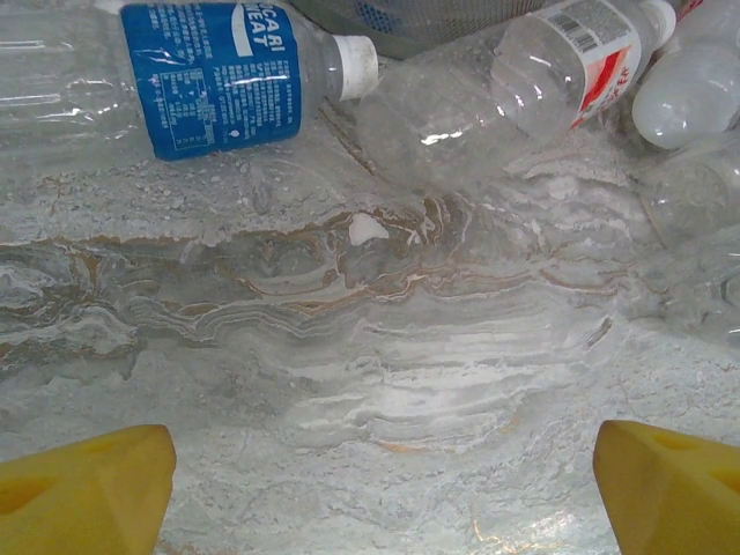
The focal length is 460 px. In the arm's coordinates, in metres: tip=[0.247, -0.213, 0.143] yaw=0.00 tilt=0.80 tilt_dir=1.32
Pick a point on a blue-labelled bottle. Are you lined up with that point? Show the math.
Blue-labelled bottle: pixel (195, 64)
Spot straight below the gripper: (314, 439)
Offset right in the picture ≈ -0.062 m
Offset up in the picture ≈ 0.146 m
Picture right, in the arm's axes = (cos(yaw), sin(yaw)) = (cos(0.00), sin(0.00)) = (1.000, 0.000)
Picture up, in the arm's axes = (-sin(yaw), cos(yaw)) = (0.000, 1.000)
Move = offset right · picture right + offset up · picture up = -0.062 · (1.000, 0.000) + 0.146 · (0.000, 1.000) = (-0.062, 0.146) m
New position = tip + move = (0.247, -0.213) + (-0.062, 0.146) = (0.185, -0.067) m
Distance to move = √((-0.062)² + 0.146²) = 0.159 m
Lined up (within 0.02 m)? 0.159 ≥ 0.02, so no
